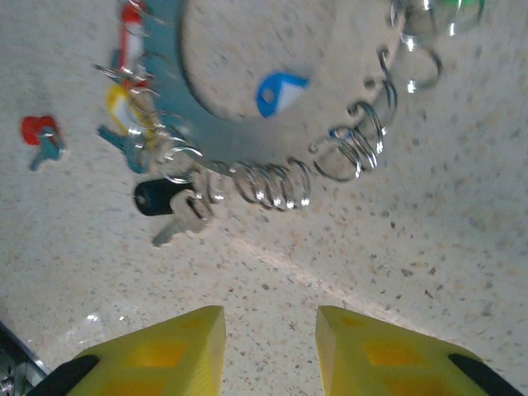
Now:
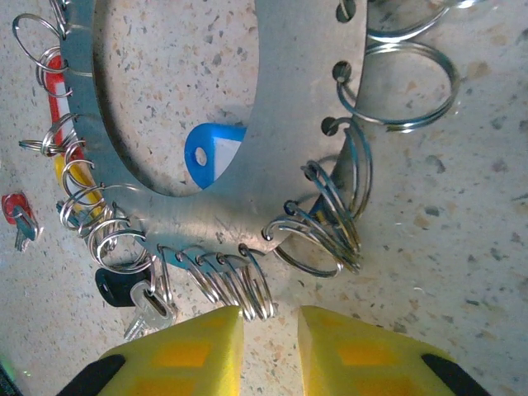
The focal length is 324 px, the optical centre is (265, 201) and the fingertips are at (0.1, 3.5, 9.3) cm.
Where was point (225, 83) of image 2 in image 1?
[292, 49]
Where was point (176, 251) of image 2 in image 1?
[230, 163]
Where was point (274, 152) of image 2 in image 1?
[328, 96]
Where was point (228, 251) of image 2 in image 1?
[277, 161]
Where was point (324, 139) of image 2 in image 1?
[363, 91]
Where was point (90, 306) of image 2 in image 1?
[114, 219]
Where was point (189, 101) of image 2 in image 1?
[259, 57]
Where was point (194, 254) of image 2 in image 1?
[246, 165]
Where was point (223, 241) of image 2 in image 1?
[276, 154]
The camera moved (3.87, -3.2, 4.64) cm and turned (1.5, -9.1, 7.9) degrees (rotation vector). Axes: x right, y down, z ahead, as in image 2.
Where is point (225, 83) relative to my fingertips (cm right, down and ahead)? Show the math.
Same point in image 1: (292, 49)
Lens distortion: small
Corrected for the turn = (292, 49) rotated by (-1.5, 9.1, -7.9) degrees = (323, 50)
Disparity in x = 323 - 225 = 98 px
Pixels from centre = 323 - 265 = 58 px
Depth = (focal length · move right - pixels from centre · move ahead) / disparity = (324 · 3.87 - 58 · 4.64) / 98 = (1253.88 - 269.12) / 98 = 984.76 / 98 = 10.0 cm
Right of the camera = (x - centre x) · depth / focal length = (225 - 265) · 10.0 / 324 = -1.2 cm
Down from the camera = (y - centre y) · depth / focal length = (83 - 201) · 10.0 / 324 = -3.6 cm
From the fingertips = (right, down, depth) - fingertips = (-1.2, -3.6, 10.0) - (0.1, 3.5, 9.3) = (-1.3, -7.1, 0.7) cm
Would closing now pinch that exact spot? no
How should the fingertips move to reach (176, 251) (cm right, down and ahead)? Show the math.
Same point in image 1: (230, 163)
Lens distortion: small
Corrected for the turn = (230, 163) rotated by (-1.5, 9.1, -7.9) degrees = (277, 173)
Disparity in x = 277 - 176 = 101 px
Pixels from centre = 277 - 265 = 12 px
Depth = (focal length · move right - pixels from centre · move ahead) / disparity = (324 · 3.87 - 12 · 4.64) / 101 = (1253.88 - 55.68) / 101 = 1198.2 / 101 = 11.9 cm
Right of the camera = (x - centre x) · depth / focal length = (176 - 265) · 11.9 / 324 = -3.3 cm
Down from the camera = (y - centre y) · depth / focal length = (251 - 201) · 11.9 / 324 = 1.8 cm
From the fingertips = (right, down, depth) - fingertips = (-3.3, 1.8, 11.9) - (0.1, 3.5, 9.3) = (-3.4, -1.7, 2.6) cm
Would closing now pinch that exact spot? no
